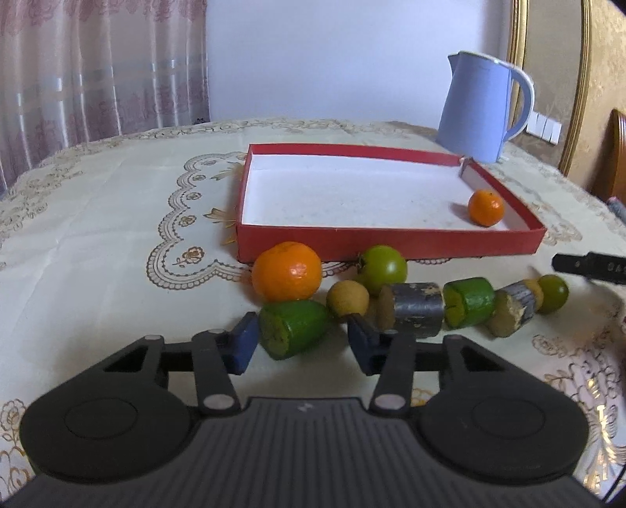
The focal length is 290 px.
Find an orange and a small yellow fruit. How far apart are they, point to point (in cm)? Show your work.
Orange: pixel (288, 272), depth ≈ 16.5 cm
Small yellow fruit: pixel (346, 297), depth ≈ 16.4 cm
Gap in the image plane ≈ 3.6 cm
Depth gap = 16.5 − 16.4 = 0.1 cm
Distance = √(gap in the image plane² + depth gap²) = √(3.6² + 0.1²) = 3.6 cm
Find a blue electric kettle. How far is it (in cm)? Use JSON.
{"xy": [474, 117], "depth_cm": 47.2}
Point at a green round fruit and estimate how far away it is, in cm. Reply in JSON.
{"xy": [381, 265], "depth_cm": 18.3}
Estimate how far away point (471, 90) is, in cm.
45.0
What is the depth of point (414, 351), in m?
0.086
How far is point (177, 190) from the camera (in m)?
0.307
